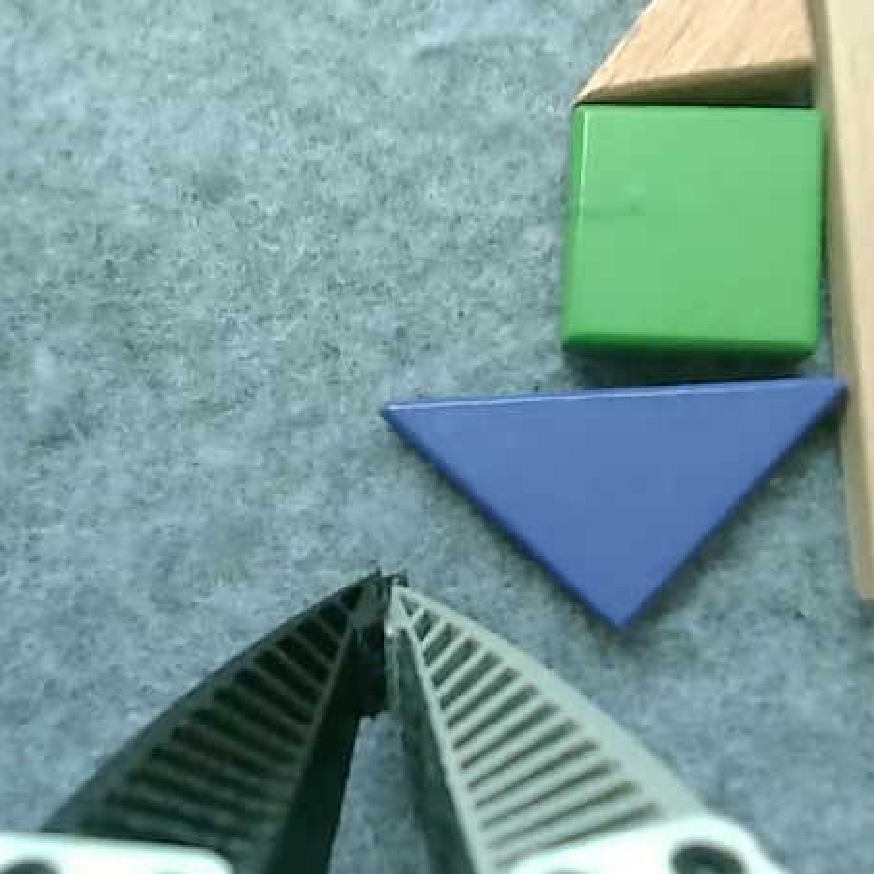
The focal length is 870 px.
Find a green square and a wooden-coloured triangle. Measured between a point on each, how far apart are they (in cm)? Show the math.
Green square: pixel (693, 228), depth ~ 11.7 cm
Wooden-coloured triangle: pixel (716, 54), depth ~ 11.9 cm
Gap across the image ~ 2.4 cm
Depth gap = 11.9 - 11.7 = 0.2 cm
Total distance = sqrt(gap across the image**2 + depth gap**2) = sqrt(2.4**2 + 0.2**2) = 2.4 cm
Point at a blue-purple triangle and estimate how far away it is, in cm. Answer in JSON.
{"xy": [624, 473], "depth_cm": 11.6}
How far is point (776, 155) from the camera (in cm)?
11.7
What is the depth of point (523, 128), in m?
0.130
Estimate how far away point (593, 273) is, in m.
0.118
